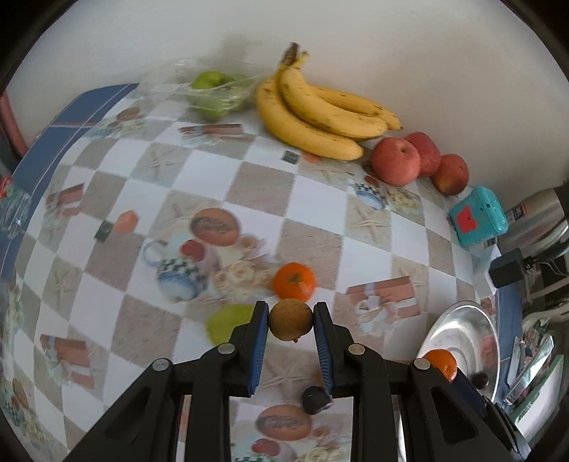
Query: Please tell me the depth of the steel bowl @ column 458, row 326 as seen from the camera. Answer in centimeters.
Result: 22.5 centimeters
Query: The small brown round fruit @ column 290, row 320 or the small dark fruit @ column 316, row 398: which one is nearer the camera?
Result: the small brown round fruit
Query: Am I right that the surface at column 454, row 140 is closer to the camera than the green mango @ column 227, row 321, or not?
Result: no
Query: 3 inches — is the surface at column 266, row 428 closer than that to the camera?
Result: no
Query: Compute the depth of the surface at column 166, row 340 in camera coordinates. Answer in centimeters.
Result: 16.1 centimeters
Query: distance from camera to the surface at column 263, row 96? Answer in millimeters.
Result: 239 millimeters
